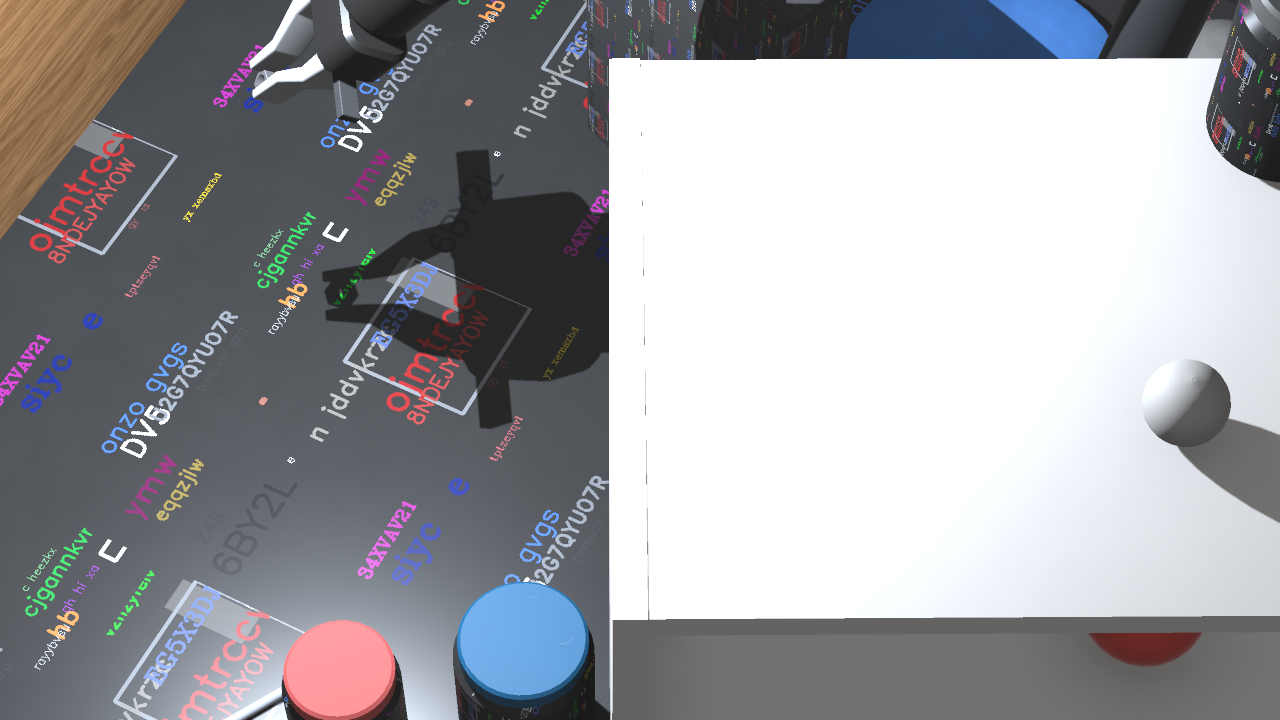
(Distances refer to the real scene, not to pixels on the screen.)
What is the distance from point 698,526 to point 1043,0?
886mm

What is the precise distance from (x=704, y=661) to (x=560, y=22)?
2.504 feet

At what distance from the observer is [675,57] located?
5.902ft

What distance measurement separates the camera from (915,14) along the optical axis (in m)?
2.02

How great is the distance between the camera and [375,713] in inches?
62.46

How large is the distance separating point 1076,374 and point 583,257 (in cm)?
67.2

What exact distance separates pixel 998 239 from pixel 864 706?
0.788 feet

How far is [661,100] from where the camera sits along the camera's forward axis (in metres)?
1.38

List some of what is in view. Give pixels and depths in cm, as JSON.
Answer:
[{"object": "jar", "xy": [524, 657], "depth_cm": 161.5}]

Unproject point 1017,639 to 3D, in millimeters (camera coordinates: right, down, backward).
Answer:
(189, 140, -1390)

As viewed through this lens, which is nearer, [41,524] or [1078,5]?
[41,524]

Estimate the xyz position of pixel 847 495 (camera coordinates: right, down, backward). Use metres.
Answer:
(0.094, 0.061, -1.255)

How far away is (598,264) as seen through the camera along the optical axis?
1.91 m

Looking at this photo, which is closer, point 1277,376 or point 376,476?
point 1277,376

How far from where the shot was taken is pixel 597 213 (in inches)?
76.15

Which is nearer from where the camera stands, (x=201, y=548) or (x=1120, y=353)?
(x=1120, y=353)

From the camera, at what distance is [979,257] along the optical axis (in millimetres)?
1327

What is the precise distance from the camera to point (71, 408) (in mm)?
1843
